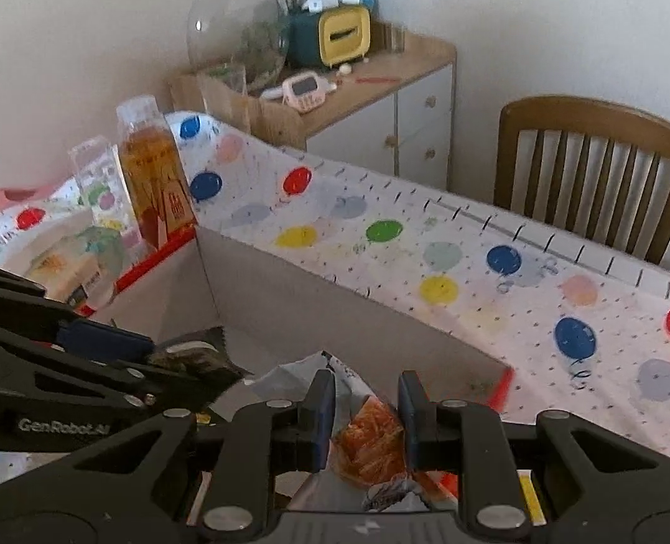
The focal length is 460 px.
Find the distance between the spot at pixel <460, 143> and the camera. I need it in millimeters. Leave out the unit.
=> 1175
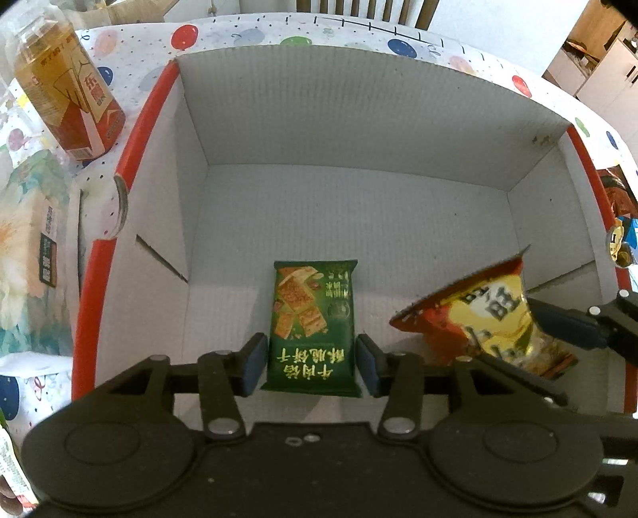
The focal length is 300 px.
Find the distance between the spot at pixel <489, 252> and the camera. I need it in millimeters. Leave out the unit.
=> 208
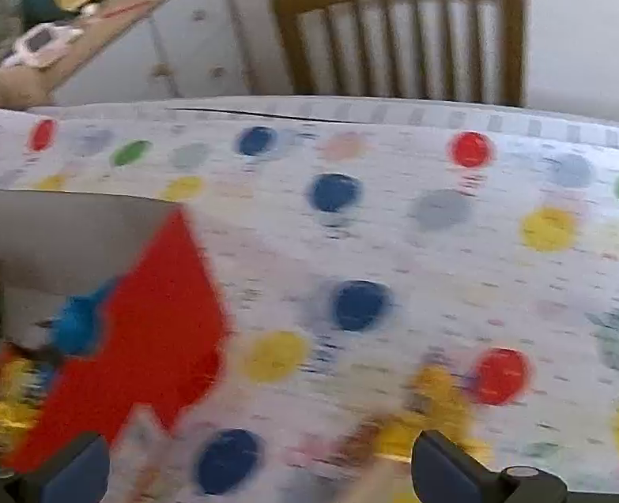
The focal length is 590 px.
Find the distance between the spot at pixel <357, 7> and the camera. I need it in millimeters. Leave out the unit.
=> 973
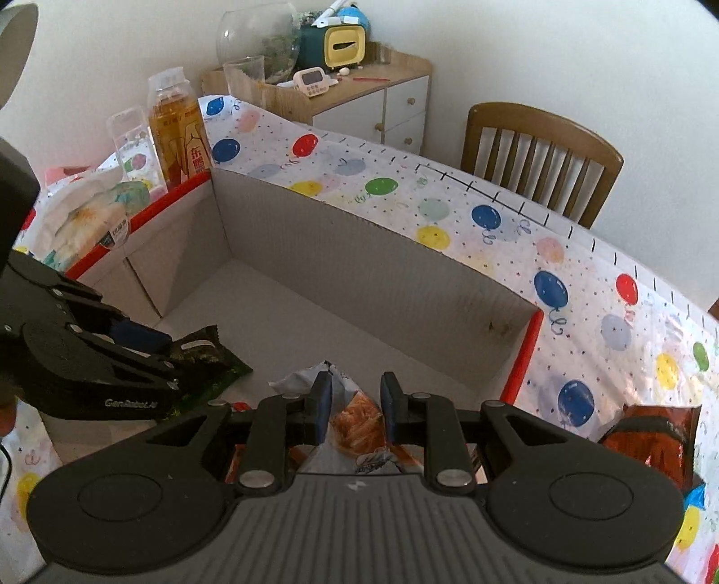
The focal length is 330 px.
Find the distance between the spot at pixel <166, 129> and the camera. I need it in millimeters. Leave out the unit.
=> 298
